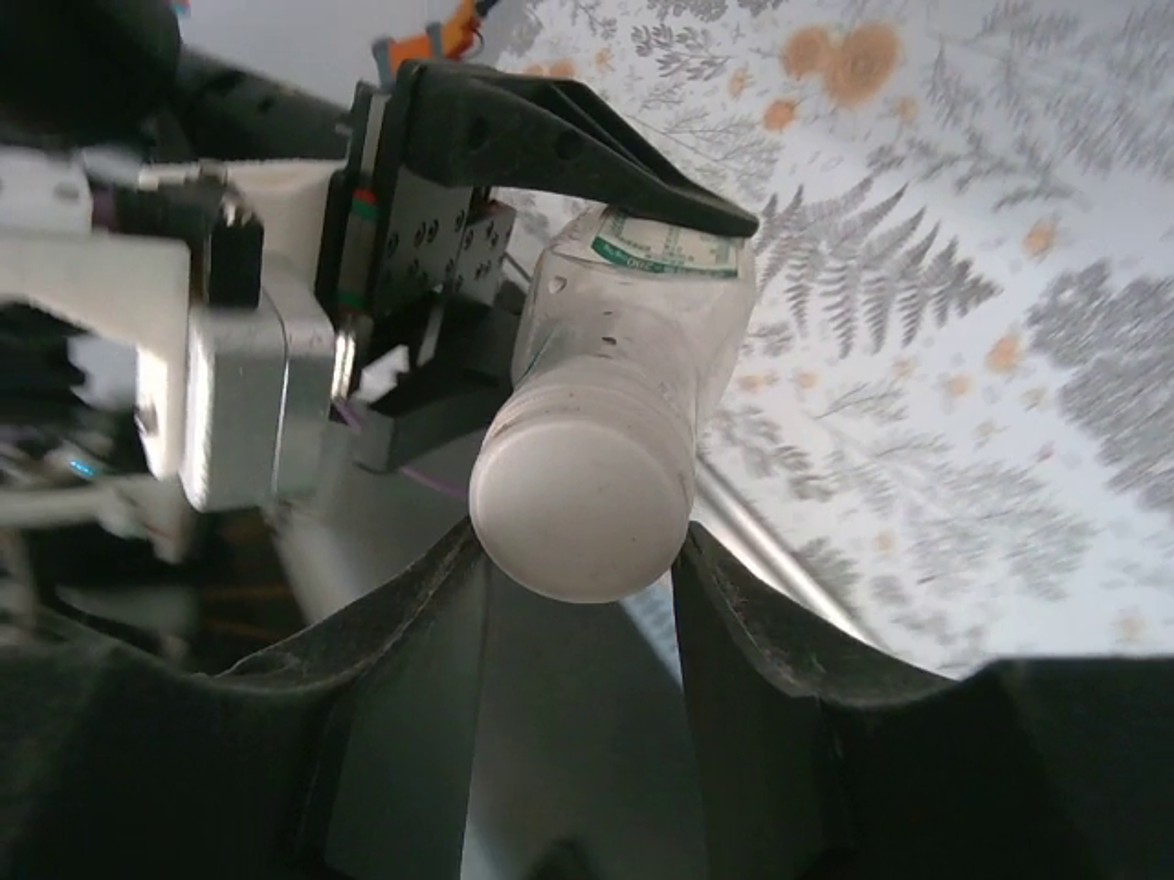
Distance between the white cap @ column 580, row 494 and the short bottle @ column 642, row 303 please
Around 3.2 inches, point to point.
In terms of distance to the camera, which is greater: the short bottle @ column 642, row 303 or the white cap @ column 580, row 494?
The short bottle lies farther out.
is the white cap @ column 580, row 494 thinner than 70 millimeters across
yes
